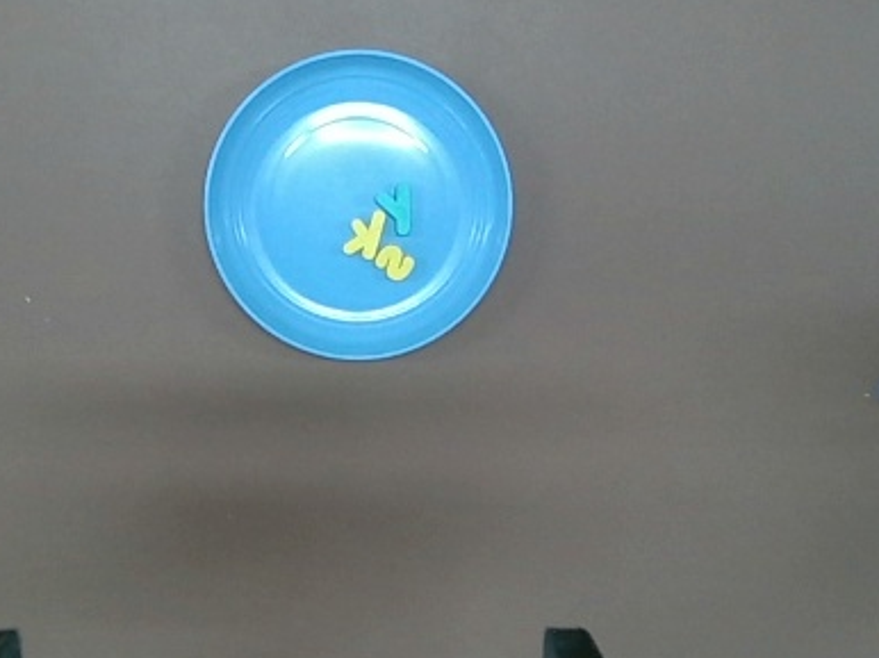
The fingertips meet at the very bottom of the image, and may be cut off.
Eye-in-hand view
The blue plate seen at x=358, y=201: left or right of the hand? Aligning the TCP with the blue plate seen at x=358, y=201 requires a shift to the right.
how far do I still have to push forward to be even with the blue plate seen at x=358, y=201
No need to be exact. Projected onto the approach axis, the distance from the fingertips to the blue plate seen at x=358, y=201 comes to 43 cm.
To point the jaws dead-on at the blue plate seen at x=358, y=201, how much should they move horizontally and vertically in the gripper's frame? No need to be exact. Aligning the claw with the blue plate seen at x=358, y=201 in the gripper's own frame takes 2 cm right and 10 cm up.
